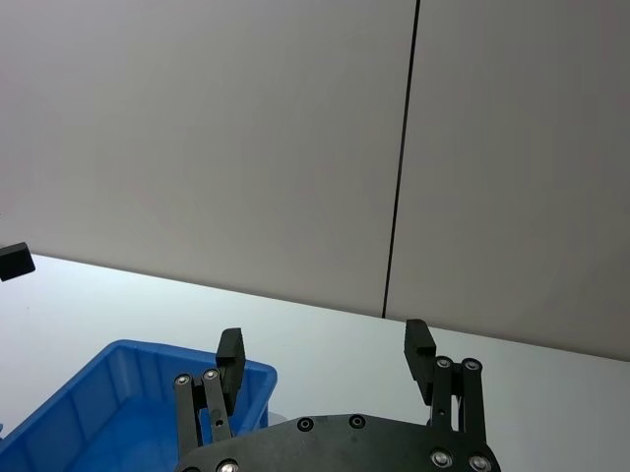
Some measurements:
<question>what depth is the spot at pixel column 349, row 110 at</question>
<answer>About 48cm from the camera.</answer>
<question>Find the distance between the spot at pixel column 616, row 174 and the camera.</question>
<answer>Estimated at 42cm.</answer>
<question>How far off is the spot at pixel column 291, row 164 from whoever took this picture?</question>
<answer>53cm, roughly.</answer>
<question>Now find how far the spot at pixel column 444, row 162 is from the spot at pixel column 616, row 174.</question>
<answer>Best guess: 18cm.</answer>
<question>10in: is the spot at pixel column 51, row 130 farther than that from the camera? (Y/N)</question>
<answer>Y</answer>
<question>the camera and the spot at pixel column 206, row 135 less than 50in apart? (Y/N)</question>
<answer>Y</answer>
